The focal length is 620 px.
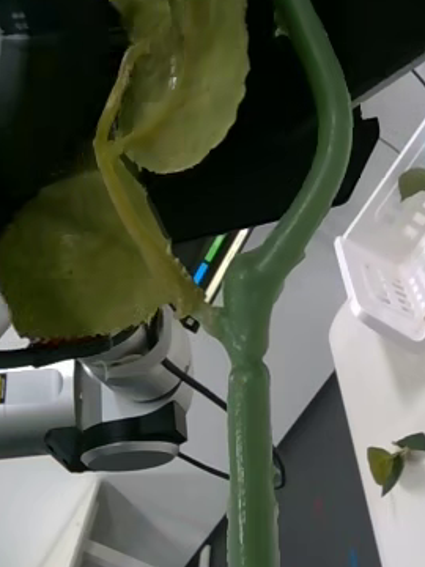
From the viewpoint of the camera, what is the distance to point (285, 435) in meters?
2.954

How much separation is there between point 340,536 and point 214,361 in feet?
2.884

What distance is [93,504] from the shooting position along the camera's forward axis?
2.923 metres

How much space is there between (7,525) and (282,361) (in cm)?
168.1

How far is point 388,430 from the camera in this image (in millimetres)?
786

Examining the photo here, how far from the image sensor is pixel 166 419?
0.470 metres

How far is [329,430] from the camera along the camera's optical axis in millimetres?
2604

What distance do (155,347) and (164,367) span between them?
0.031m

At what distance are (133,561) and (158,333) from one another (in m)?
2.901

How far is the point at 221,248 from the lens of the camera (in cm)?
204.4

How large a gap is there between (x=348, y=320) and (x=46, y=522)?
2635mm

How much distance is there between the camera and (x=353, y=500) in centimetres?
218.4

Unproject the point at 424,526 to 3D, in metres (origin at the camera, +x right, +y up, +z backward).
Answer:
(0.220, -0.254, -0.630)

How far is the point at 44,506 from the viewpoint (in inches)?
124.56

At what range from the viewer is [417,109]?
2.315m

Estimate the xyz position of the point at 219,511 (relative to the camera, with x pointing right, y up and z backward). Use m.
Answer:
(0.037, -1.125, -3.062)

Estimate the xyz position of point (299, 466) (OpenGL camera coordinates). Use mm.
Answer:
(383, -804, -2694)
